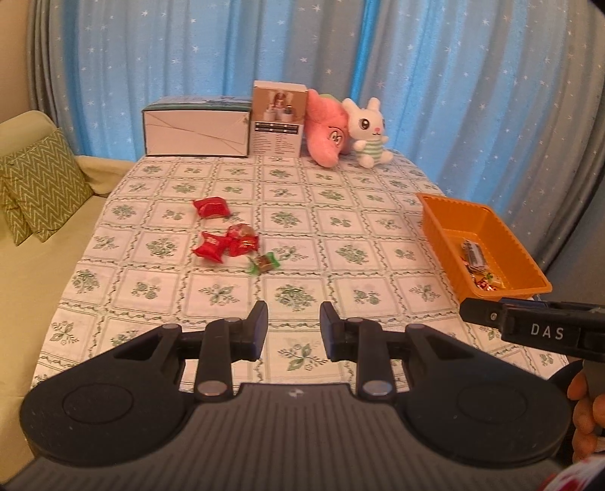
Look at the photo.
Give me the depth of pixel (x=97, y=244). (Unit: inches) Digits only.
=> 15.1
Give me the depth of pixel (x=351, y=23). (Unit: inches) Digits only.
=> 26.1
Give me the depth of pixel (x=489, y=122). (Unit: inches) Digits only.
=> 31.2
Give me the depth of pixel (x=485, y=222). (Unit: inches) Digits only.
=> 21.2
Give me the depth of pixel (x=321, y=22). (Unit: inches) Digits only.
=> 27.8
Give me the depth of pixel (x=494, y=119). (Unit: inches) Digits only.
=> 30.7
